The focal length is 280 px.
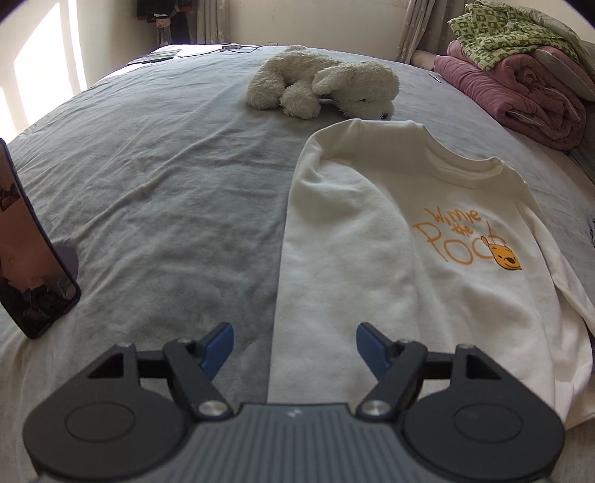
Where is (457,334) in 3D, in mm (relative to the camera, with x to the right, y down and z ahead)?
(128, 56, 185)

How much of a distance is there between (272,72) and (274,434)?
0.549 meters

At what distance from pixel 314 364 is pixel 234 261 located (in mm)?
102

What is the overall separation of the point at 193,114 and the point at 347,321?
41.8 centimetres

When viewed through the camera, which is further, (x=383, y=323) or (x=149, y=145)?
(x=149, y=145)

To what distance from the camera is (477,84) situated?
2.253 feet

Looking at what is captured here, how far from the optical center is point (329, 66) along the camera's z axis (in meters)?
0.398

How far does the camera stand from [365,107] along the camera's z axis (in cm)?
39.9

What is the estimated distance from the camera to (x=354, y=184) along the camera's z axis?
9.91 inches

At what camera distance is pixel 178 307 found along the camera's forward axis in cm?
18.7

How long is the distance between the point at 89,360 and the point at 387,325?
0.210m

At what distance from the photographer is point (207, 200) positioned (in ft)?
0.856

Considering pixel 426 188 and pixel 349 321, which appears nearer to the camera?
pixel 349 321

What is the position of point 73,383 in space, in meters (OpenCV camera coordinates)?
(-0.064, 0.035, 0.055)

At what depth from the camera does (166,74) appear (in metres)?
0.672

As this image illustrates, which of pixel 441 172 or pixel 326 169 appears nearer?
pixel 326 169

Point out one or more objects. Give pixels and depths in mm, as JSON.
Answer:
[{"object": "white plush dog", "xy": [324, 87], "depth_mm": 371}, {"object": "grey bed sheet", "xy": [156, 207], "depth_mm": 252}]

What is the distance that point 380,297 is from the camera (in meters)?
0.179
